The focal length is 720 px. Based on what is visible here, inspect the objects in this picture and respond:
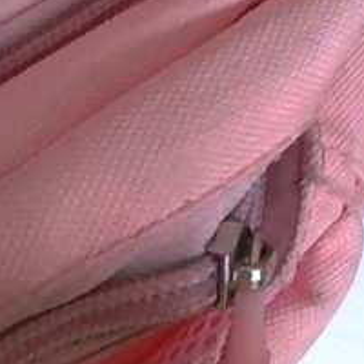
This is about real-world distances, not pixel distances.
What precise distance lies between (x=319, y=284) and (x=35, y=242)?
0.053 metres

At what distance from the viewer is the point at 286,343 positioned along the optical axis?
0.422ft

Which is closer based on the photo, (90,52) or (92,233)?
(92,233)

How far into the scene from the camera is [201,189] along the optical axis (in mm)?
108

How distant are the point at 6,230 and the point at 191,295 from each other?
30 mm

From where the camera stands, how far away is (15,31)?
14.0 centimetres

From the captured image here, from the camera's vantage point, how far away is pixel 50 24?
0.141m

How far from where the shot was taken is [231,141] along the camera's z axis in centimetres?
10.8

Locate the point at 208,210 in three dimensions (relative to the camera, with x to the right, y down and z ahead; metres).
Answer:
(0.004, 0.004, 0.111)

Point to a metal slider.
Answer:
[241, 255]

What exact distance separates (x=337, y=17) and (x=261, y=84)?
1.7 centimetres

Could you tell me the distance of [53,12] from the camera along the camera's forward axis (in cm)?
14.0

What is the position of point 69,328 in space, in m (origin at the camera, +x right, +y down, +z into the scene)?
(-0.017, 0.023, 0.111)

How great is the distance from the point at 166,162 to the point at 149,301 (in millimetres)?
22

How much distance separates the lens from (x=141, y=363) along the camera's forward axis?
116 mm

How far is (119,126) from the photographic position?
4.28 inches
